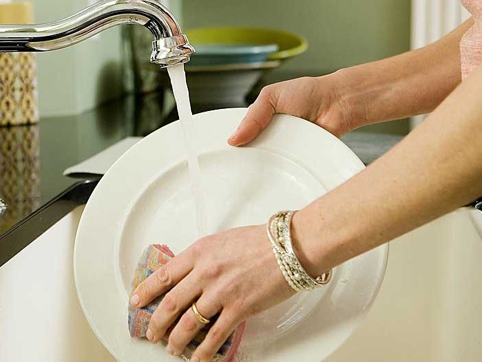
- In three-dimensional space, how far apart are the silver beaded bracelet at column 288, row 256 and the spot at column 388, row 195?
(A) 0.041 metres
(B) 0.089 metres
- (B)
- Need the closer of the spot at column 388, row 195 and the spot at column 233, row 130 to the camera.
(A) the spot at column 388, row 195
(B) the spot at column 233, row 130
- (A)
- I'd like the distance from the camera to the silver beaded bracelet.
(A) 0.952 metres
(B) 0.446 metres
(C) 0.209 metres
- (A)
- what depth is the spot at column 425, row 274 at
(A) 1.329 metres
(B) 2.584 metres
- (A)
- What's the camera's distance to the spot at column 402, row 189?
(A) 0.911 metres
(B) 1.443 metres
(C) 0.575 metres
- (A)
